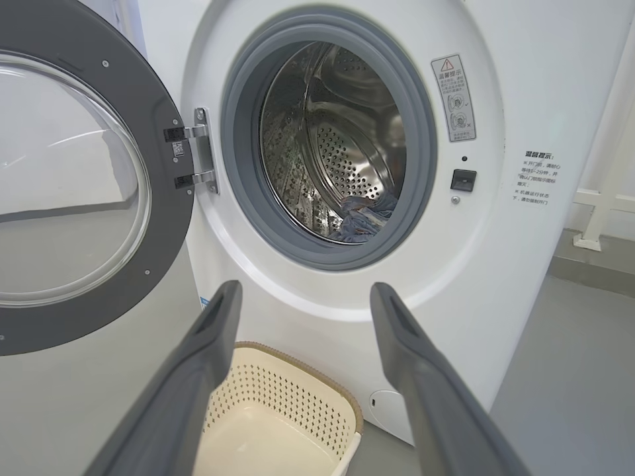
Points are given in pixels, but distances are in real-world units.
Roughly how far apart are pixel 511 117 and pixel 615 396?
65.3 centimetres

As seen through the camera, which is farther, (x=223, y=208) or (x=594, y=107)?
(x=223, y=208)

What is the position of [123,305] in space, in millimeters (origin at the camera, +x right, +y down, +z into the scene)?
(-303, 106, 487)

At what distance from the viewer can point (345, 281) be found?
49.6 centimetres

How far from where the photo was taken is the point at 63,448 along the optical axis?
0.509m

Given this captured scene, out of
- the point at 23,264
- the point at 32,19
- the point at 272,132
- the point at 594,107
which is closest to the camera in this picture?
the point at 594,107

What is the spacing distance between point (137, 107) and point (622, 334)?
1.095 meters

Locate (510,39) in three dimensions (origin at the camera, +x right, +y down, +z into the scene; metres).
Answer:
(0.158, -0.163, 0.268)

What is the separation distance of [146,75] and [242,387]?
0.538 meters

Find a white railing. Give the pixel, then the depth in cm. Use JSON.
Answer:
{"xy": [606, 198], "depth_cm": 90.8}

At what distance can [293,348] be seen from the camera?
592 millimetres

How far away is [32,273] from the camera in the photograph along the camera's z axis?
1.316 ft

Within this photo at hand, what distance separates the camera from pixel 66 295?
0.433 meters

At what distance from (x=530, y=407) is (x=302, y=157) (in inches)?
24.65

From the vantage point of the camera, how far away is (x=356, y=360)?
510 mm

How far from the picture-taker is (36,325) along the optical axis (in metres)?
0.413

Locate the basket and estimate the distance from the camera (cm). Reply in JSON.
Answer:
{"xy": [270, 397], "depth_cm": 58.6}

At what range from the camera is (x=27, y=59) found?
33.1cm

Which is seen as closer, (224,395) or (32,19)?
(32,19)
